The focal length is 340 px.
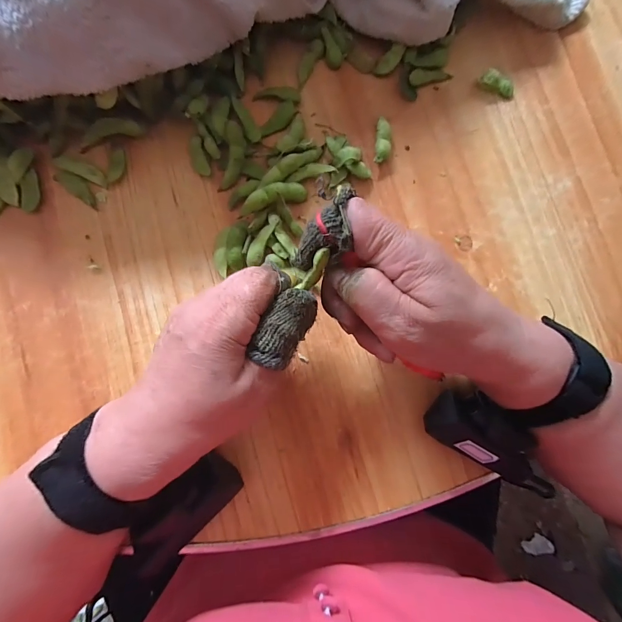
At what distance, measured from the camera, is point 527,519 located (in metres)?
0.99

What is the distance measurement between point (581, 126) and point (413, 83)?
6.12 inches

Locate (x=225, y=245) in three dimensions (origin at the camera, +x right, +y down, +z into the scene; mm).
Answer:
(-63, -48, 253)

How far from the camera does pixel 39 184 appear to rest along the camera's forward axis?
0.25 meters

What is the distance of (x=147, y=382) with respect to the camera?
18.2 centimetres

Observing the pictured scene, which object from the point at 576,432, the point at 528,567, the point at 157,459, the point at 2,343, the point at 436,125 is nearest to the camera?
the point at 157,459

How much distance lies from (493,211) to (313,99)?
0.576 ft

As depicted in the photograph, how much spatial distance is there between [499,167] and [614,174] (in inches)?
4.11

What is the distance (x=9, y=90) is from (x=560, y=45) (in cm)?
43.4

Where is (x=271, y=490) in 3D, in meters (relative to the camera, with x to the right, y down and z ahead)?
(-0.028, 0.126, 0.241)

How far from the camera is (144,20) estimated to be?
201 millimetres

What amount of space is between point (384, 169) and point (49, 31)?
0.742 feet

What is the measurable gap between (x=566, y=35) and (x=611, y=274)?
0.736ft

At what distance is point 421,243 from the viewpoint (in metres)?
0.17

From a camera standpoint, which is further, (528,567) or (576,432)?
(528,567)

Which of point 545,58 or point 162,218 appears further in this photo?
point 545,58

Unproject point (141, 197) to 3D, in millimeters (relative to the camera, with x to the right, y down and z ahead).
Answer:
(-128, -86, 259)

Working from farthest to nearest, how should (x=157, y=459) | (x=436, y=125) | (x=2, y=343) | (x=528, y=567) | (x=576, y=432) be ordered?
(x=528, y=567) > (x=436, y=125) > (x=2, y=343) > (x=576, y=432) > (x=157, y=459)

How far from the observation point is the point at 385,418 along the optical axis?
25.4 centimetres

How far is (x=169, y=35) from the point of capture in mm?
215

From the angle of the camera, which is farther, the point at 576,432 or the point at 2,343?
the point at 2,343

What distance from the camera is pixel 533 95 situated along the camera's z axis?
302mm

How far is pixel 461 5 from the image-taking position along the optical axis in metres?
0.31
